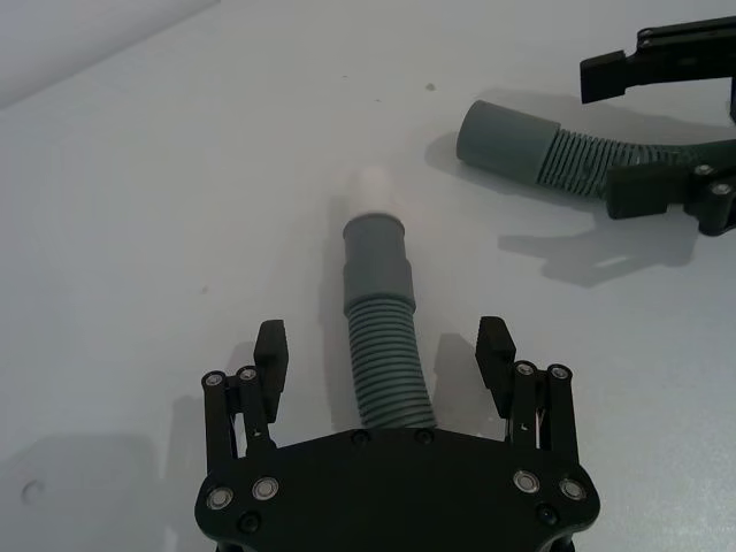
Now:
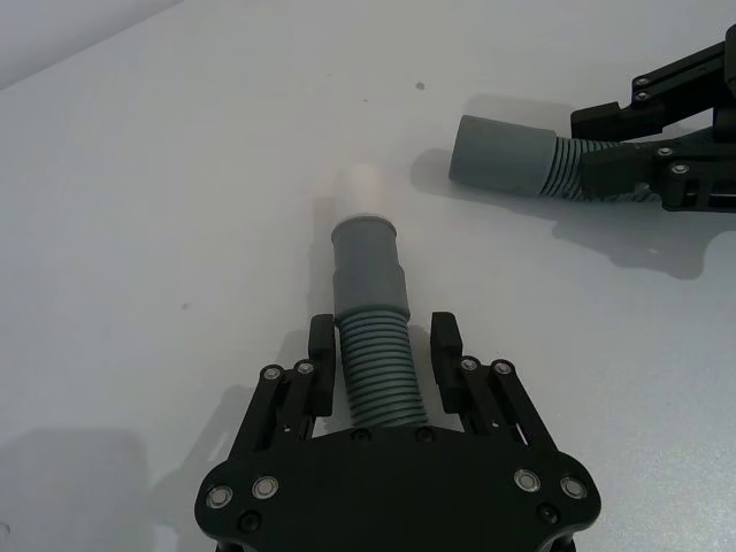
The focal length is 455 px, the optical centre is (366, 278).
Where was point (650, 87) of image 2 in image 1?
moved
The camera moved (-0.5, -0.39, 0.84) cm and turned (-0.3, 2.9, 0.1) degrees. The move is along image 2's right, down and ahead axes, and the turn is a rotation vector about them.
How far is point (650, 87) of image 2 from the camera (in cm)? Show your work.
Match in image 1: it moved, so can't triangulate
Depth by eye ≈ 16.5 cm
